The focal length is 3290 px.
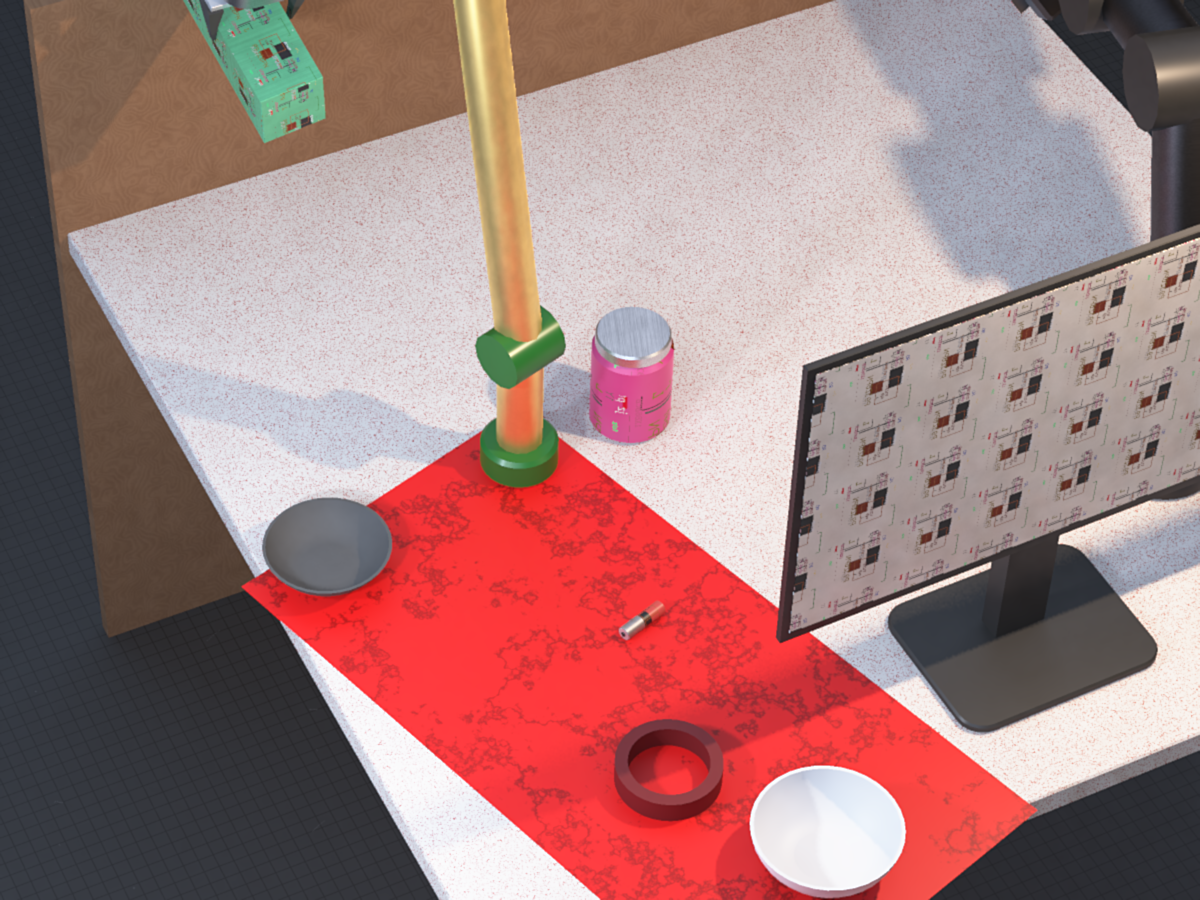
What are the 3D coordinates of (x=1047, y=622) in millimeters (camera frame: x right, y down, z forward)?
(428, 165, 3145)

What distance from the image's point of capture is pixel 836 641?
313.4 cm

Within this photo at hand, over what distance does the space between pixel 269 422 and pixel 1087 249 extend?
902mm

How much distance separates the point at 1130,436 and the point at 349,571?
759mm

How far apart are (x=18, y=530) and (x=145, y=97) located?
849mm

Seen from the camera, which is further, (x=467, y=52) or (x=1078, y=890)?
(x=1078, y=890)

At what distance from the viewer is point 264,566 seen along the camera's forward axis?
318.1cm

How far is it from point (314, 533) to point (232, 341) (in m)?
0.291

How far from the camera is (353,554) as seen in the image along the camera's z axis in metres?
3.189

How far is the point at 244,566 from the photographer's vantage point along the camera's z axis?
13.122ft

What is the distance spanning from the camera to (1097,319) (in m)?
2.841

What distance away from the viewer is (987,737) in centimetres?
305.8

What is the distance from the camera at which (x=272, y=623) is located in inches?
157.25

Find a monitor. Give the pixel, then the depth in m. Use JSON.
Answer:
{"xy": [999, 478], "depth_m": 2.933}

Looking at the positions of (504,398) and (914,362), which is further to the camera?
(504,398)

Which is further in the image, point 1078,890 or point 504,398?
point 1078,890

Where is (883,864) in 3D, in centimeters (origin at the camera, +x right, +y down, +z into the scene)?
(25.3, 36.9, 292.8)

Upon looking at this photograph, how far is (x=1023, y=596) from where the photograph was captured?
310.3cm
